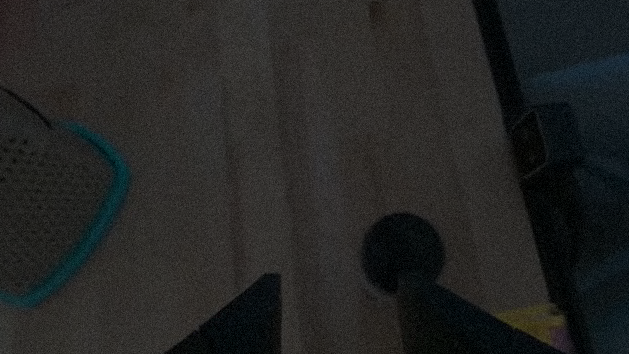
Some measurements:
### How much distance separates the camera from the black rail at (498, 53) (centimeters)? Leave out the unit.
39.8

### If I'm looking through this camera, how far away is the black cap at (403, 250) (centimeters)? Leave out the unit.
23.6

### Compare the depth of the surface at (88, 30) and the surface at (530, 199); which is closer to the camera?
surface at (530, 199)

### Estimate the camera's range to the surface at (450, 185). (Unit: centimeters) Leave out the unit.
36.0

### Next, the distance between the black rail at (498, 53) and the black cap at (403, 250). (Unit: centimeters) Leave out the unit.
24.4

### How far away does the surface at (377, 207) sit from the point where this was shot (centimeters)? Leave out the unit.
35.8

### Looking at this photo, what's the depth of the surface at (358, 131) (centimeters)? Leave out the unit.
38.1

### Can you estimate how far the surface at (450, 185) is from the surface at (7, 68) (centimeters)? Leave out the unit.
43.0

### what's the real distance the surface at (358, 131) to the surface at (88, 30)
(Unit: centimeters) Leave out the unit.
28.4

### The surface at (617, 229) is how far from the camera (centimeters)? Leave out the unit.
107.3

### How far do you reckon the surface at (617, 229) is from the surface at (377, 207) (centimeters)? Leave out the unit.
98.4

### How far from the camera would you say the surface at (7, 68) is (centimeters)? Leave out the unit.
42.9

